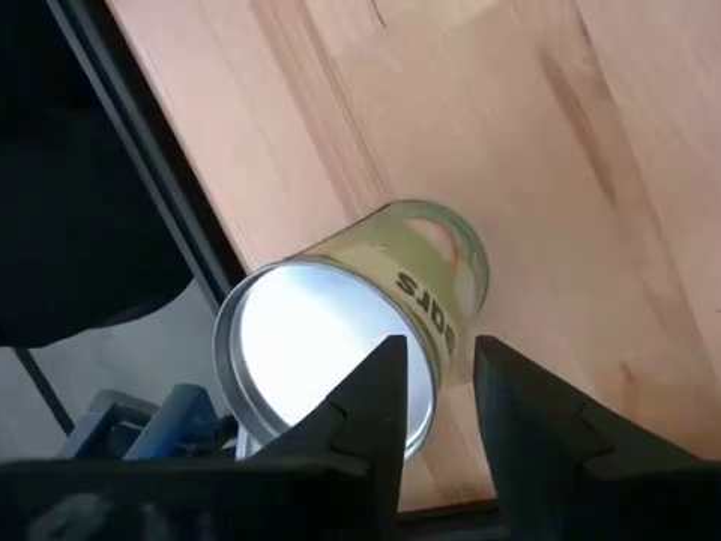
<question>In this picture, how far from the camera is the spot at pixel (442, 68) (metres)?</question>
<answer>0.19 m</answer>
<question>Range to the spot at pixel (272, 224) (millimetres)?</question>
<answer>248 mm</answer>
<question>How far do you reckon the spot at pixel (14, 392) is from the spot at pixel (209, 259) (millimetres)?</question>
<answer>1591 mm</answer>
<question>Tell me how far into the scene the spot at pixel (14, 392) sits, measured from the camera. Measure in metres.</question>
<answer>1.51 m</answer>
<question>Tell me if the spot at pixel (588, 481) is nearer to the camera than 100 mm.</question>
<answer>yes</answer>
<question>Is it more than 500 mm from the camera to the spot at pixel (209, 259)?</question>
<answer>no</answer>
